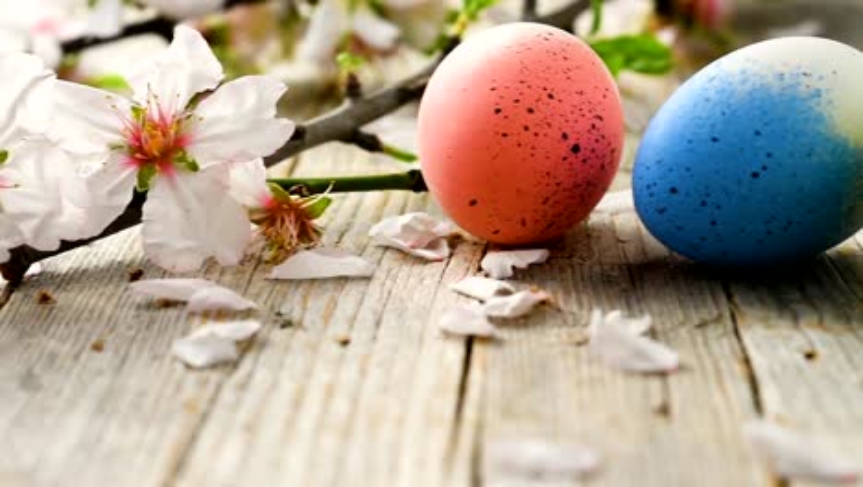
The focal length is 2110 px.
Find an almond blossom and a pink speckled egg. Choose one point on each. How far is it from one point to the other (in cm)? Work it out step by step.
Almond blossom: at (174, 150), depth ≈ 38.9 cm
Pink speckled egg: at (520, 133), depth ≈ 38.3 cm
Offset across the image ≈ 6.4 cm
Depth offset = 38.9 - 38.3 = 0.6 cm
Distance = √(offset across the image² + depth offset²) = √(6.4² + 0.6²) = 6.4 cm
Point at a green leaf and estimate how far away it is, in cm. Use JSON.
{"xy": [635, 54], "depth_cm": 51.2}
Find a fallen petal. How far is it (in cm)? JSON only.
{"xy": [539, 460], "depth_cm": 32.0}
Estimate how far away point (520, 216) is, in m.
0.392
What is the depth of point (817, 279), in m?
0.390
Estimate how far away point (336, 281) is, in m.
0.393
